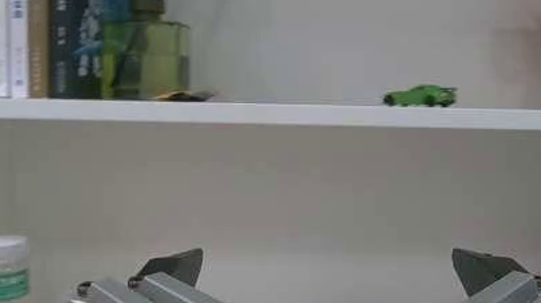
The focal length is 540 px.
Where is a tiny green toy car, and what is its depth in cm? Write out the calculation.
Pixel: (427, 94)
Edges: (385, 95), (456, 95)
Apparent size = 456 - 385 = 71 px
Actual size ~ 7.8 cm
Depth = focal length * actual size / apparent size = 540 * 7.8 / 71 = 59.3 cm
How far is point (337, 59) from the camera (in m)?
0.727
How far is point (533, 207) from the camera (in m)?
0.743
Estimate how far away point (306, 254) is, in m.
0.744
